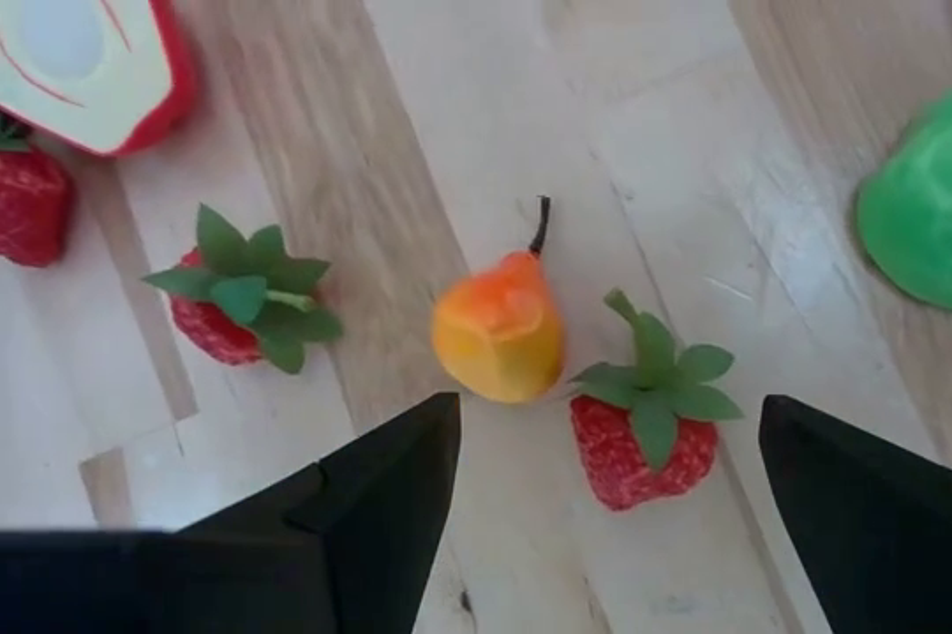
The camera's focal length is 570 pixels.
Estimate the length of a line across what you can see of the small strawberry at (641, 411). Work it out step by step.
True size: about 3.5 cm
Endpoints: (596, 492), (674, 355)
Size in the image = sqrt((674 - 596)^2 + (492 - 355)^2) = 158 px
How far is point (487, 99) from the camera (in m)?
0.15
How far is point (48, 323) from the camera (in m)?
0.17
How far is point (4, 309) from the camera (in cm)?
17.6
